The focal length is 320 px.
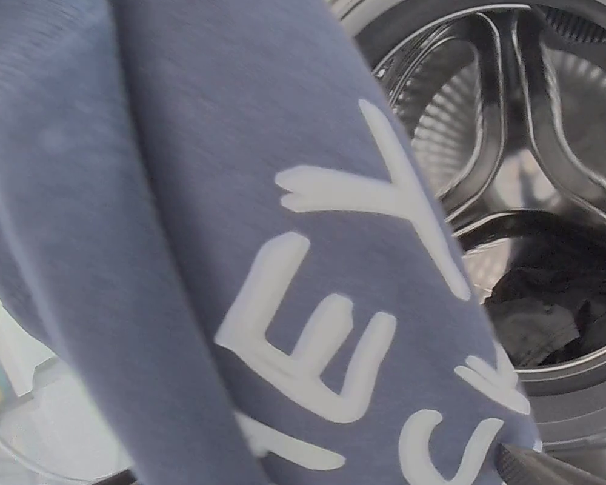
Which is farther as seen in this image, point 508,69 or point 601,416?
point 508,69

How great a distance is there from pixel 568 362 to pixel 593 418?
6.9 cm

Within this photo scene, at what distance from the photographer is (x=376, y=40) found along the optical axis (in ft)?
0.625

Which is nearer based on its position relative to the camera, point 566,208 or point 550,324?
point 550,324

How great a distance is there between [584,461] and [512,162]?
0.356 m

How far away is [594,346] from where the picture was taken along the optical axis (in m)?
0.200

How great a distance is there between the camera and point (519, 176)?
36.0 centimetres

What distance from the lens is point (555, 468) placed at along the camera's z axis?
0.054 m

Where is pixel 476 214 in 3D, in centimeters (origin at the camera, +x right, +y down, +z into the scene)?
(25.0, -4.7, 41.9)

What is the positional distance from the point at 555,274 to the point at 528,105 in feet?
0.741

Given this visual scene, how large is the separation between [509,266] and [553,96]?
247mm

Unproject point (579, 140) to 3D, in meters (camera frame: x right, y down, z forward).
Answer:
(0.335, -0.141, 0.297)

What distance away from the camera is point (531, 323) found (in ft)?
0.844

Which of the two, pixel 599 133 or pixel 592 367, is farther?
pixel 599 133

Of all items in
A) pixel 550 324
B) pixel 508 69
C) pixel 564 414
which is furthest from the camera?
pixel 508 69

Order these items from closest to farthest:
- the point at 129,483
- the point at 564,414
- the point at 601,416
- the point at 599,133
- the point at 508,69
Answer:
the point at 129,483
the point at 601,416
the point at 564,414
the point at 599,133
the point at 508,69

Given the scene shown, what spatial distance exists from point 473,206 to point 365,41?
319mm

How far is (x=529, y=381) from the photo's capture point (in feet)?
0.679

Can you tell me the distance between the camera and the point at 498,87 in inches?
13.97

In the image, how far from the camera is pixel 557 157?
1.042ft

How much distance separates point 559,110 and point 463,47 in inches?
6.39

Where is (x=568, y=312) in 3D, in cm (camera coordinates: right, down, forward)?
(25.7, 6.1, 23.5)

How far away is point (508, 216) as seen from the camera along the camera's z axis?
15.31 inches
